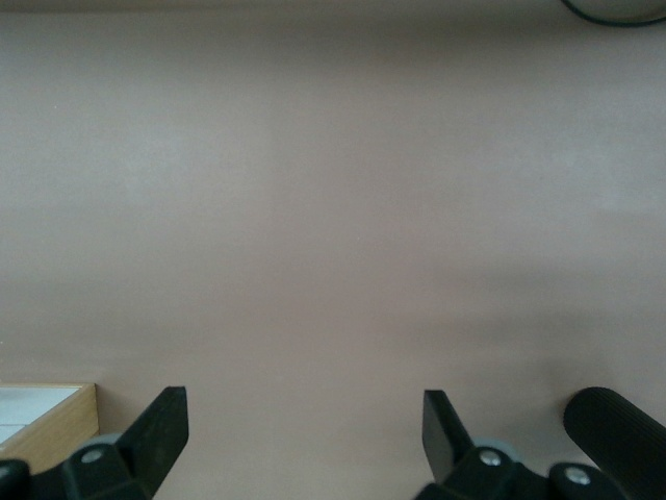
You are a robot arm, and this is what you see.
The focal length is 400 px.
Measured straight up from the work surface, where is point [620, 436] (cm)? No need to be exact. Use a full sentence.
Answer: Relative to the work surface, the height of point [620, 436] is 11 cm.
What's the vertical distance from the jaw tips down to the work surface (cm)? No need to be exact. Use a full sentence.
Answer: The tool tip's height over the work surface is 41 cm.
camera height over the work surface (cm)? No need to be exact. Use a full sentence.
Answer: The lens's height over the work surface is 57 cm.
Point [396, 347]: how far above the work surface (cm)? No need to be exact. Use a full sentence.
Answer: Relative to the work surface, the height of point [396, 347] is 0 cm.
